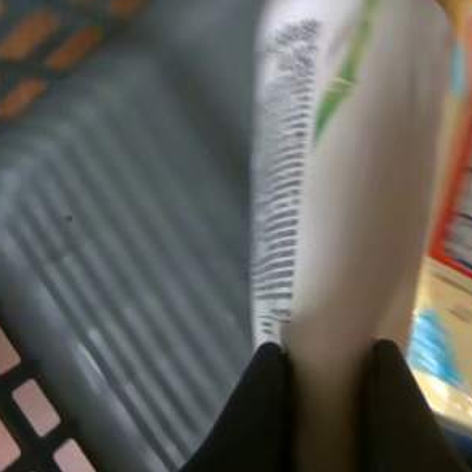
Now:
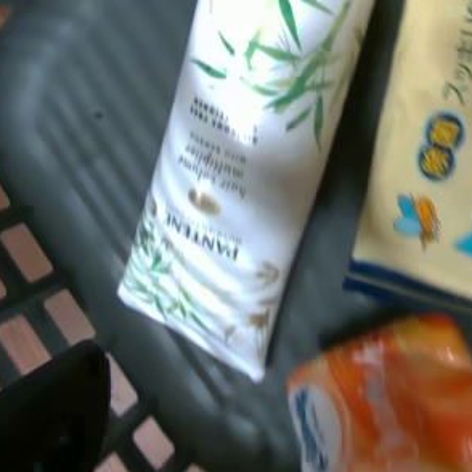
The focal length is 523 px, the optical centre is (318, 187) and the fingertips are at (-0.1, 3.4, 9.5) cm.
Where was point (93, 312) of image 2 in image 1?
[58, 398]
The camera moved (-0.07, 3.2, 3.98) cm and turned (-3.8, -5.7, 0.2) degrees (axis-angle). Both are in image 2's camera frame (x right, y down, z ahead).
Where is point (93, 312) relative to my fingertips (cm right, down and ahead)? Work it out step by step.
Same point in image 1: (58, 398)
Lens distortion: small
With the camera's turn undone = (58, 398) rotated by (3.8, 5.7, -0.2) degrees = (126, 352)
Parallax in y = 352 - 312 = 40 px
Pixels from centre = 352 - 187 = 165 px
Depth = (focal length * move down - pixels from centre * move ahead) / parallax = (523 * 3.2 - 165 * 3.98) / 40 = (1673.6 - 656.7) / 40 = 1016.9 / 40 = 25.4 cm
Right of the camera = (x - centre x) * depth / focal length = (93 - 318) * 25.4 / 523 = -10.9 cm
Down from the camera = (y - centre y) * depth / focal length = (312 - 187) * 25.4 / 523 = 6.1 cm
From the fingertips = (right, down, depth) - fingertips = (-10.9, 6.1, 25.4) - (-0.1, 3.4, 9.5) = (-10.8, 2.7, 15.9) cm
Between the fingers? no
